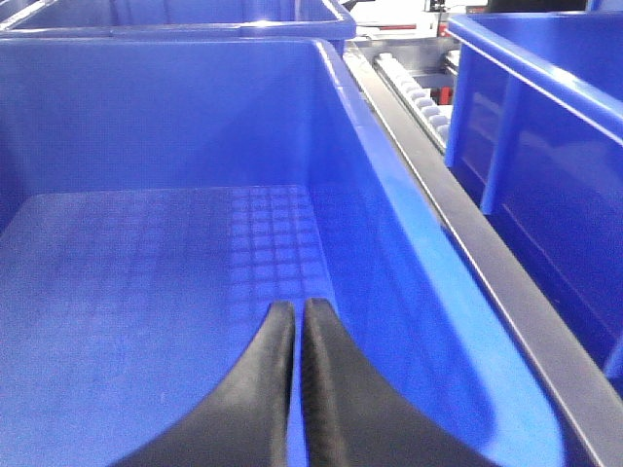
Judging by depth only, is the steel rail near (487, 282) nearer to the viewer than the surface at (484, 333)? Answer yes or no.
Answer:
No
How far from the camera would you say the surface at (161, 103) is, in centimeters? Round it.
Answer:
Roughly 48 centimeters from the viewpoint.
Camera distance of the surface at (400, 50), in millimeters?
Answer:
About 1034 millimeters from the camera.
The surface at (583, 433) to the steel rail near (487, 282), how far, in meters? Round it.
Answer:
Around 0.13 meters.
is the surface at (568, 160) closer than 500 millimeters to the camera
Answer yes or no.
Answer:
Yes
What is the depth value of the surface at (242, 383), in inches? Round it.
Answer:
I'd estimate 3 inches.
